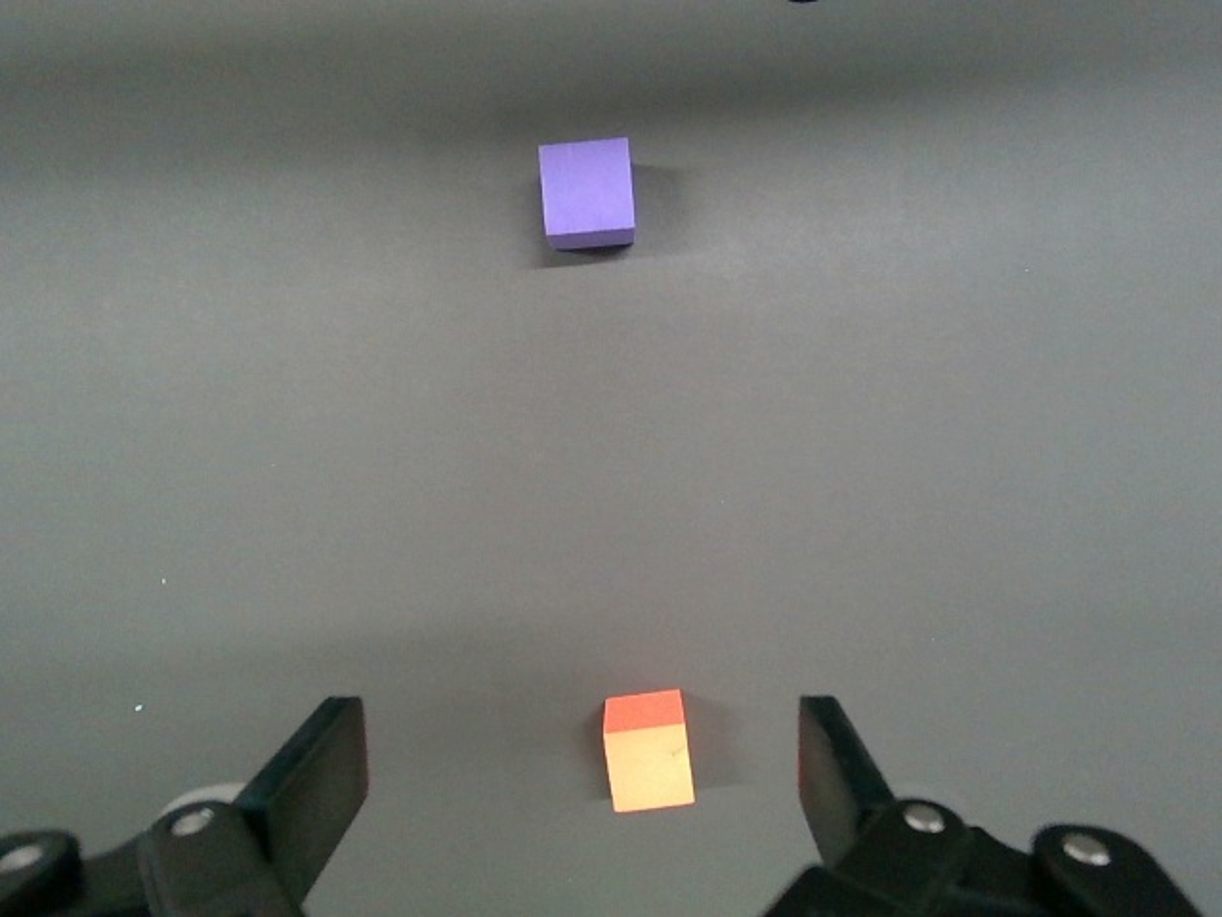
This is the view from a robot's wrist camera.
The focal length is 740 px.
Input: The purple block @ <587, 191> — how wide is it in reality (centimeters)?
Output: About 6.3 centimeters across.
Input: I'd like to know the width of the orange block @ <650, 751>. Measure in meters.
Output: 0.061 meters
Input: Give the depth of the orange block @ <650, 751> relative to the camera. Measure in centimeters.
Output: Around 54.4 centimeters.
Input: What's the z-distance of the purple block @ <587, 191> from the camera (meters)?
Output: The camera is 0.504 meters from the purple block @ <587, 191>.
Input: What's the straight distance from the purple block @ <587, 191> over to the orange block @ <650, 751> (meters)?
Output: It's about 0.403 meters.
